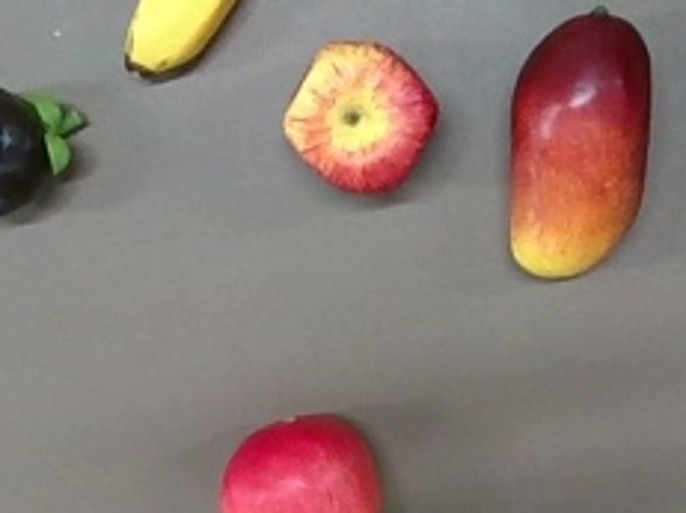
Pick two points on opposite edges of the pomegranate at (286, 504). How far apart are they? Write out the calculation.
Real size ≈ 7.9 cm
Endpoints: (218, 504), (384, 504)
Apparent size = 384 − 218 = 166 px
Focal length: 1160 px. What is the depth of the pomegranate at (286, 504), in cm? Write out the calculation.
Distance from the camera = focal length × real size / apparent size = 1160 × 7.9 / 166 = 55.2 cm
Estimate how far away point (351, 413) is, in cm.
58.5
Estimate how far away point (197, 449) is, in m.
0.59
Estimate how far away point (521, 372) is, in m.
0.58
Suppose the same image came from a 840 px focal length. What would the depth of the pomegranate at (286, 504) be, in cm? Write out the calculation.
Distance from the camera = focal length × real size / apparent size = 840 × 7.9 / 166 = 40.0 cm
